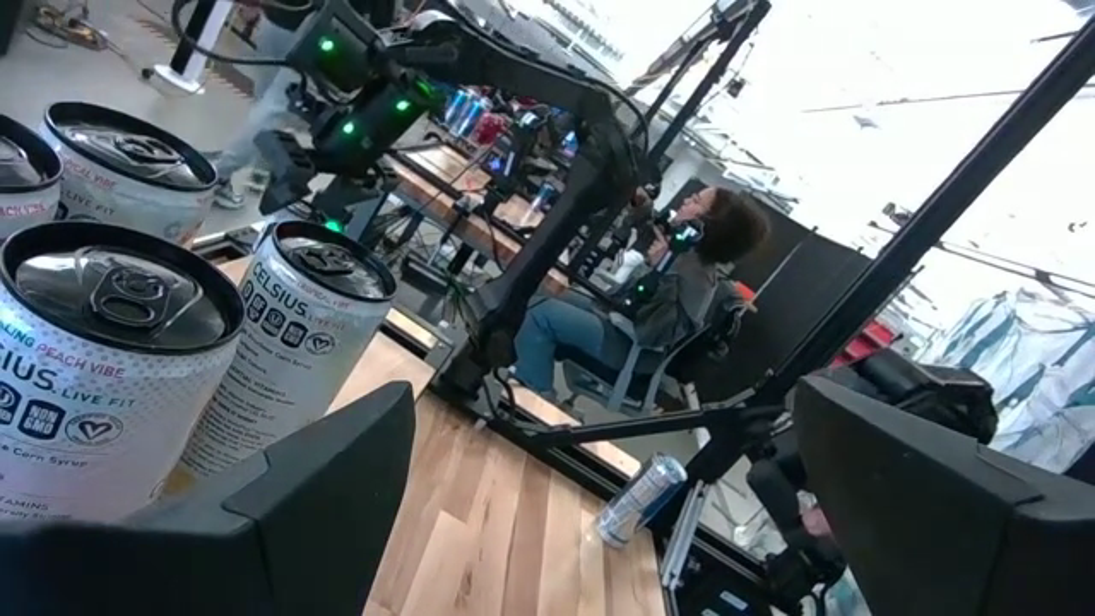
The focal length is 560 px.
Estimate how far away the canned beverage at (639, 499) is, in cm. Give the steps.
Real span ≈ 14.8 cm
Edges: (602, 538), (677, 460)
Span in the image = √((677 - 602)² + (538 - 460)²) = 108 px
Distance = focal length × real span / span in the image = 560 × 14.8 / 108 = 76.7 cm
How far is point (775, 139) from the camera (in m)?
4.998
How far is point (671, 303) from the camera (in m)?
2.160
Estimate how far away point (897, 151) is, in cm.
456.9
